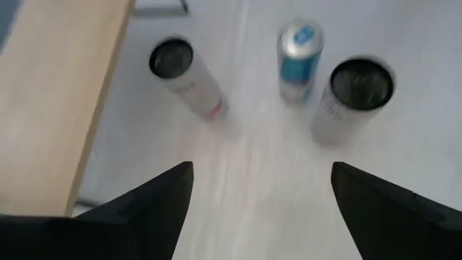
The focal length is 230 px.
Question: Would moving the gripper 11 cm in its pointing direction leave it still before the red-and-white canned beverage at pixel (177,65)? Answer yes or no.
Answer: Yes

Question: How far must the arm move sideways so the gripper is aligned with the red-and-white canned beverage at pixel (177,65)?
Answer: Left 7.2 cm

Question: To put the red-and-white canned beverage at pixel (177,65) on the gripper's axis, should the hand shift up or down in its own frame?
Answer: Up

